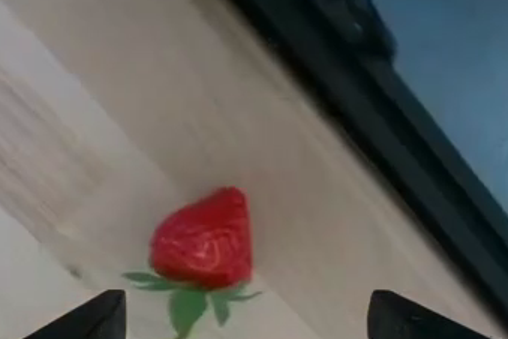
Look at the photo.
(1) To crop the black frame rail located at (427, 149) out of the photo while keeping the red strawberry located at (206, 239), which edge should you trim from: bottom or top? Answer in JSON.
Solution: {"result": "top"}
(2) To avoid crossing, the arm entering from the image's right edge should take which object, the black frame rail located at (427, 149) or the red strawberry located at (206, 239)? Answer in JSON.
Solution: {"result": "the black frame rail"}
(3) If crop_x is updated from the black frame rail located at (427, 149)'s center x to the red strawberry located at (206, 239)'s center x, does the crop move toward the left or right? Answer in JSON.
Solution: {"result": "left"}
